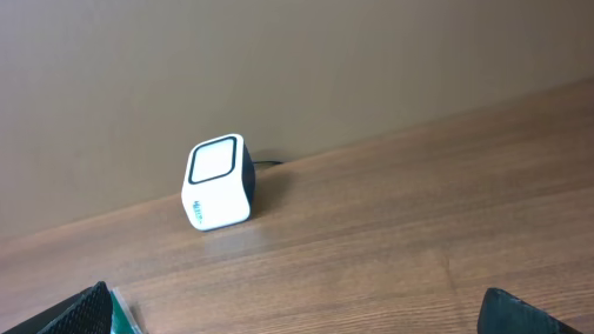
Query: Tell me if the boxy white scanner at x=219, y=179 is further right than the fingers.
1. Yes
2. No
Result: 2. No
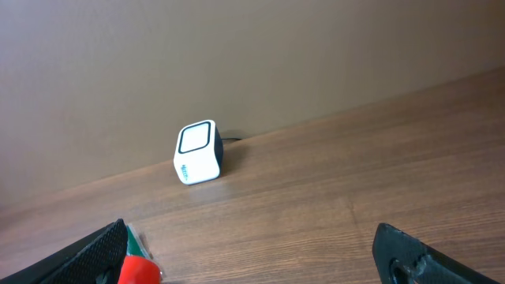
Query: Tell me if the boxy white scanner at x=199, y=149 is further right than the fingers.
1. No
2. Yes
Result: 1. No
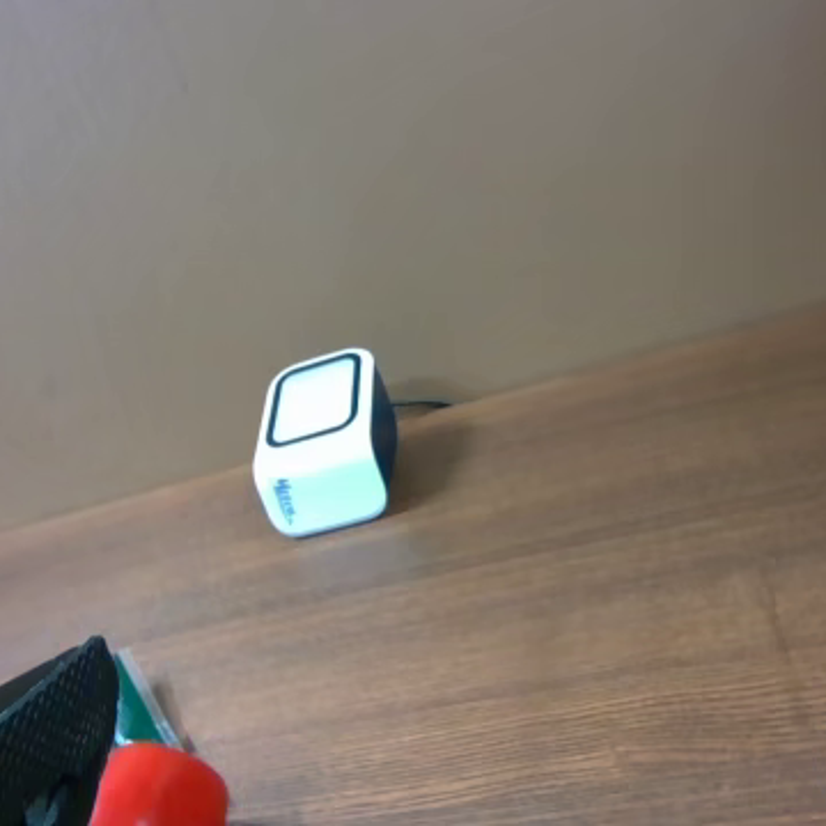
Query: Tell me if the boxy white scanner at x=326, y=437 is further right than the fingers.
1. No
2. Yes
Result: 1. No
